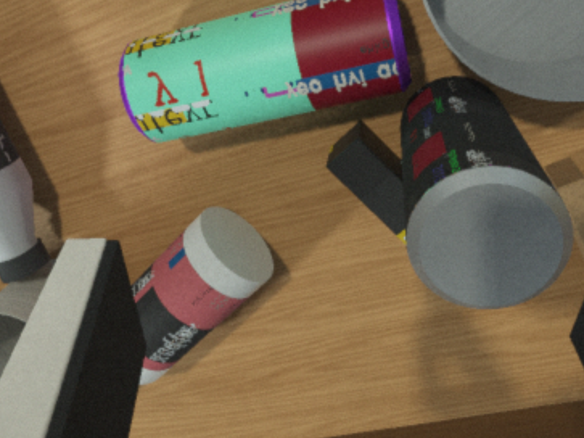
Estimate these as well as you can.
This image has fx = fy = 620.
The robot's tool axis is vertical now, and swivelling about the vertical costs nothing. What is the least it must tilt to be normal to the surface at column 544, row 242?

~0 degrees

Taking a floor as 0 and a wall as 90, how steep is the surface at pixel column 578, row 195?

~0 degrees

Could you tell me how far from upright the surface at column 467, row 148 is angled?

~0 degrees

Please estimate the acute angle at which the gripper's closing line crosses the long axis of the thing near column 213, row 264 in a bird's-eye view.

~47 degrees

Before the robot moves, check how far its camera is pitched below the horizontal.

~62 degrees

